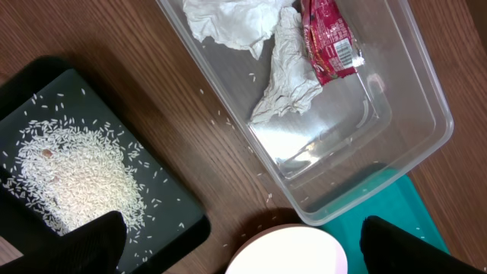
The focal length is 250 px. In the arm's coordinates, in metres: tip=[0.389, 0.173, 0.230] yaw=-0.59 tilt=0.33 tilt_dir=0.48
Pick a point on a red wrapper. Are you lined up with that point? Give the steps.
Red wrapper: at (329, 37)
Going straight down, the gripper lands at: (215, 133)
Offset right in the picture ~ 0.127 m
Offset up in the picture ~ 0.115 m
Picture right, in the arm's axes = (cos(yaw), sin(yaw)) = (cos(-0.59), sin(-0.59)) = (0.831, -0.556)
Picture up, in the arm's axes = (-sin(yaw), cos(yaw)) = (0.556, 0.831)
Move = offset right * picture right + offset up * picture up = 0.127 * (0.831, -0.556) + 0.115 * (0.556, 0.831) = (0.169, 0.025) m
Goal = tip + move = (0.389, 0.173) + (0.169, 0.025) = (0.558, 0.198) m
Length of the move = sqrt(0.169**2 + 0.025**2) = 0.171 m
Lined up (within 0.02 m)? 0.171 >= 0.02, so no
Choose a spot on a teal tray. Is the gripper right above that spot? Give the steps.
Teal tray: at (396, 205)
Going straight down, the gripper lands at: (215, 133)
Offset right in the picture ~ 0.278 m
Offset up in the picture ~ -0.116 m
Picture right, in the arm's axes = (cos(yaw), sin(yaw)) = (cos(-0.59), sin(-0.59)) = (0.831, -0.556)
Picture up, in the arm's axes = (-sin(yaw), cos(yaw)) = (0.556, 0.831)
Move = offset right * picture right + offset up * picture up = 0.278 * (0.831, -0.556) + (-0.116) * (0.556, 0.831) = (0.167, -0.251) m
Goal = tip + move = (0.389, 0.173) + (0.167, -0.251) = (0.556, -0.078) m
Length of the move = sqrt(0.167**2 + (-0.251)**2) = 0.301 m
Lined up (within 0.02 m)? 0.301 >= 0.02, so no
